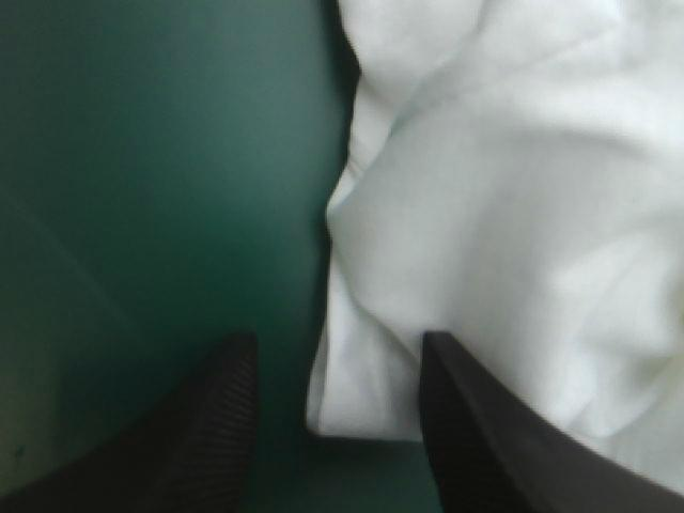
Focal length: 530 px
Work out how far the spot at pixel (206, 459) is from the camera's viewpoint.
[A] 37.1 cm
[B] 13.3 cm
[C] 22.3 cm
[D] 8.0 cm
D
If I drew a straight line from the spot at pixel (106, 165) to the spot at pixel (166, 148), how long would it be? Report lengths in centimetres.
1.4 cm.
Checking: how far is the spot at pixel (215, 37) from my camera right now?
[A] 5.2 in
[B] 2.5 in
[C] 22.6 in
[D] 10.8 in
A
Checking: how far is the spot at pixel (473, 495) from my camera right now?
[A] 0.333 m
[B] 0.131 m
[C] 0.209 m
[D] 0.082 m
D
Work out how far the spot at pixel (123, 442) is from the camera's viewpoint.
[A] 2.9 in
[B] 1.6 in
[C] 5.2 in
A
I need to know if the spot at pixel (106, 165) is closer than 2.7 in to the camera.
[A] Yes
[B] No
B
